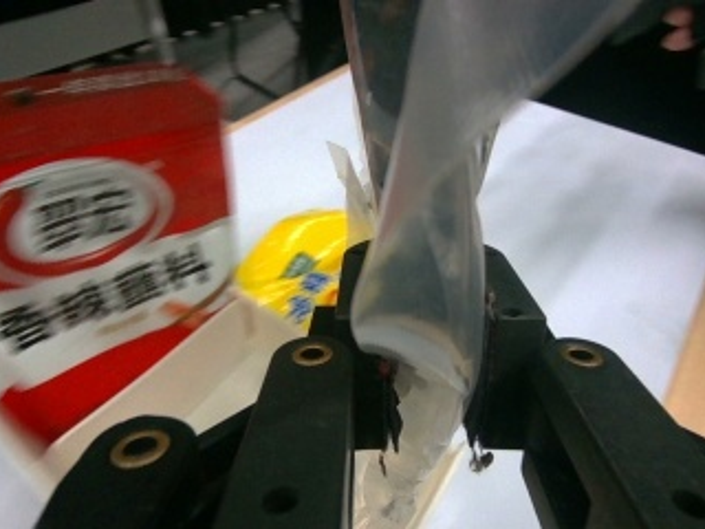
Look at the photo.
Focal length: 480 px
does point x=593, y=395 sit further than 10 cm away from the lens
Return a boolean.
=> false
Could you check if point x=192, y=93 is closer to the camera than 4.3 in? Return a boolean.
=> false
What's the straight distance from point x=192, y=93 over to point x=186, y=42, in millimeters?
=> about 2362 mm
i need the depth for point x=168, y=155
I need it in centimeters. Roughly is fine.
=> about 25 cm
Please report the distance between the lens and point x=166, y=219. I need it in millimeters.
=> about 266 mm
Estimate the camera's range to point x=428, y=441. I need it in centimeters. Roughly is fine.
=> about 9 cm
